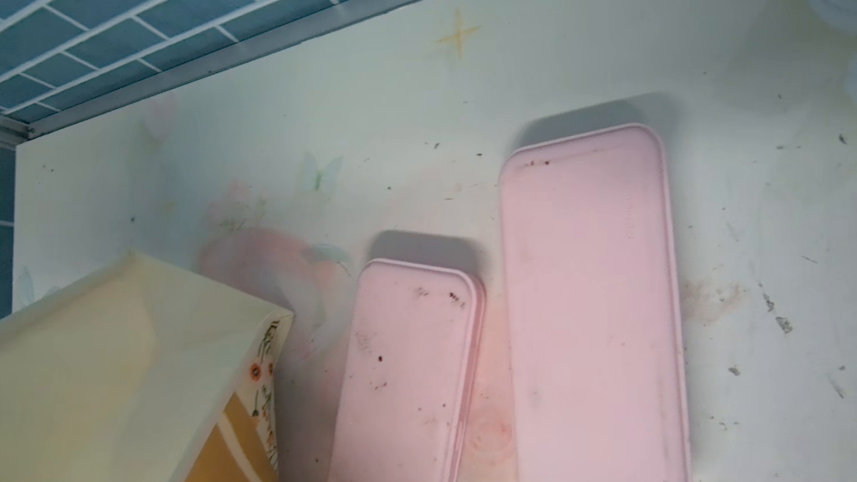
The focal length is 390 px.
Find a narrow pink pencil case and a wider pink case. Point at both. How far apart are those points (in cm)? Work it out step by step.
Narrow pink pencil case: at (407, 410), depth: about 25.9 cm
Wider pink case: at (593, 327), depth: about 21.6 cm
Difference in the image plane: about 11.7 cm
Depth difference = 25.9 - 21.6 = 4.3 cm
Total distance = sqrt(difference in the image plane^2 + depth difference^2) = sqrt(11.7^2 + 4.3^2) = 12.5 cm
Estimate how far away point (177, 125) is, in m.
0.415
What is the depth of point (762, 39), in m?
0.217
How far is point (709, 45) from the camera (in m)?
0.227
